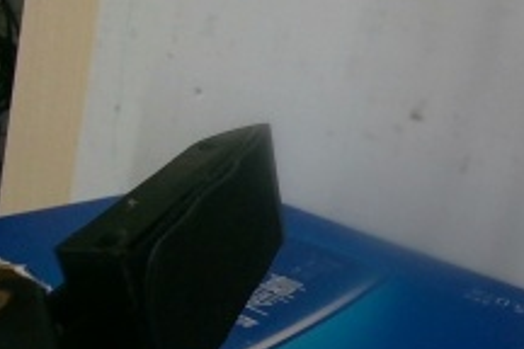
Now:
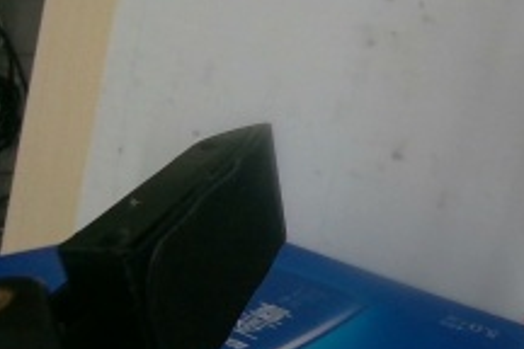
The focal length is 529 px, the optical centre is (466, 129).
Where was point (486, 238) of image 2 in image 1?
[512, 206]
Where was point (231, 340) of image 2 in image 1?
[240, 319]
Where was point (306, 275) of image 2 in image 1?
[319, 243]
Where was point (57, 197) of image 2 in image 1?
[52, 158]
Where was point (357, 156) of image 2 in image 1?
[372, 116]
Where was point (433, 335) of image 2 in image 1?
[457, 310]
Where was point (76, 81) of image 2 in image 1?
[68, 34]
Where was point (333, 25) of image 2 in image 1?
out of view
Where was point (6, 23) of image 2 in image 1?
out of view
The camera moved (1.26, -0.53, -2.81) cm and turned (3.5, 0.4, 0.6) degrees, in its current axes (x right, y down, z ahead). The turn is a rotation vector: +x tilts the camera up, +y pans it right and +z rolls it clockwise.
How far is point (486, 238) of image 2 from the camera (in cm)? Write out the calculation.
In image 1: (512, 206)
Lens distortion: small
Without the rotation = (512, 206) rotated by (-3.5, -0.4, -0.6) degrees = (510, 239)
Parallax in x = 510 - 486 = 24 px
Pixels from centre = 510 - 466 = 44 px
Depth = (focal length * move right - pixels from centre * move ahead) / parallax = (529 * 1.26 - 44 * (-2.81)) / 24 = (666.54 - (-123.64)) / 24 = 790.18 / 24 = 32.9 cm
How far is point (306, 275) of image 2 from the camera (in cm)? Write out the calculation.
In image 1: (319, 243)
Lens distortion: small
Without the rotation = (319, 243) rotated by (-3.5, -0.4, -0.6) degrees = (314, 279)
Parallax in x = 314 - 306 = 8 px, too small to triangulate
Estimated depth ~ 31.7 cm
